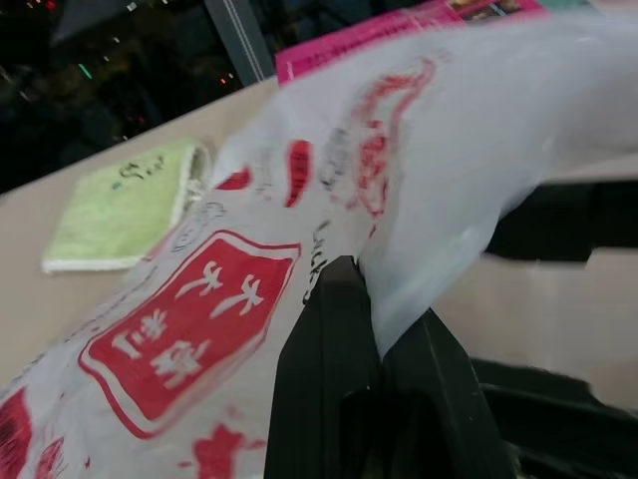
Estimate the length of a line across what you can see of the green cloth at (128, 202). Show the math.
Real size: about 18.6 cm
Opposite edges: (53, 271), (195, 141)
Apparent size = sqrt((195 - 53)^2 + (271 - 141)^2) = 193 px
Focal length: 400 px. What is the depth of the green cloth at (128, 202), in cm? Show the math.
Distance from the camera = focal length * real size / apparent size = 400 * 18.6 / 193 = 38.5 cm
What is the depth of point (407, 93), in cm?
10.6
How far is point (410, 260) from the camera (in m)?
0.070
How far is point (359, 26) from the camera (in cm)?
39.6
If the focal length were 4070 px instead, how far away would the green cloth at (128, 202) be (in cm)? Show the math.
Distance from the camera = focal length * real size / apparent size = 4070 * 18.6 / 193 = 392.2 cm
